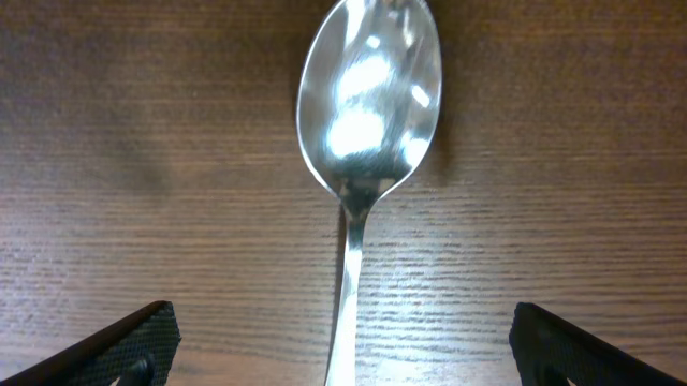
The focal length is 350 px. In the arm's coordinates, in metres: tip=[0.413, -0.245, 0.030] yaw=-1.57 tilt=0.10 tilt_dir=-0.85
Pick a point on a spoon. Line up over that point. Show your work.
Spoon: at (370, 79)
Going straight down, the gripper lands at: (333, 251)
Gap right in the picture: about 0.010 m
Gap up in the picture: about 0.061 m
Picture right, in the arm's axes = (cos(yaw), sin(yaw)) = (cos(-1.57), sin(-1.57)) = (0.001, -1.000)
Picture up, in the arm's axes = (-sin(yaw), cos(yaw)) = (1.000, 0.001)
Move = gap right * picture right + gap up * picture up = 0.010 * (0.001, -1.000) + 0.061 * (1.000, 0.001) = (0.061, -0.010) m
Goal = tip + move = (0.413, -0.245) + (0.061, -0.010) = (0.474, -0.255) m
Distance to move = sqrt(0.061^2 + (-0.010)^2) = 0.062 m
Lined up before the move (within 0.02 m)? 0.062 >= 0.02, so no
